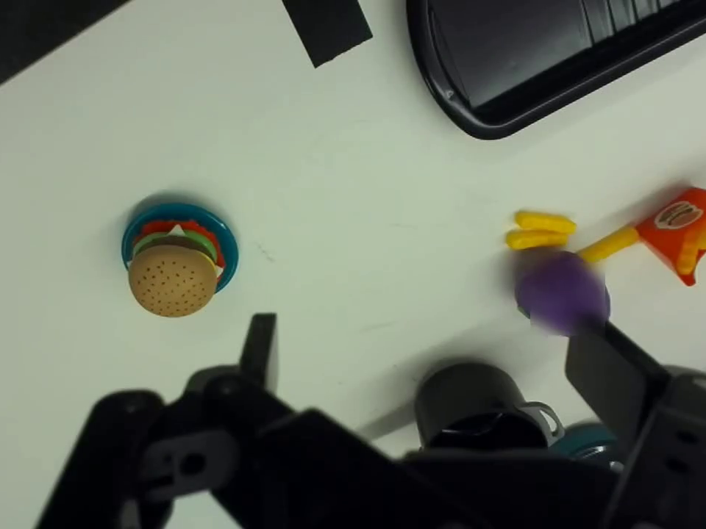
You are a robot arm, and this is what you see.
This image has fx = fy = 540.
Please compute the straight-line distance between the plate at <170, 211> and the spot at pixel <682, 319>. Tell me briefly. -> Roughly 20.5 in.
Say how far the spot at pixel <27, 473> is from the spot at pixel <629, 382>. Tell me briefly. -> About 25.1 in, straight-line.
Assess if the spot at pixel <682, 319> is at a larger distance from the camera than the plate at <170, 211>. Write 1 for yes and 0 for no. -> 1
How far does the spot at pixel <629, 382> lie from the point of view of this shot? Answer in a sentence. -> The spot at pixel <629, 382> sits about 5.2 in away.
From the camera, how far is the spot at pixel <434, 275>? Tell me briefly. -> Roughly 20.4 in.
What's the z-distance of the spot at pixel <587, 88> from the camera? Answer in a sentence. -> The camera is 16.8 in from the spot at pixel <587, 88>.
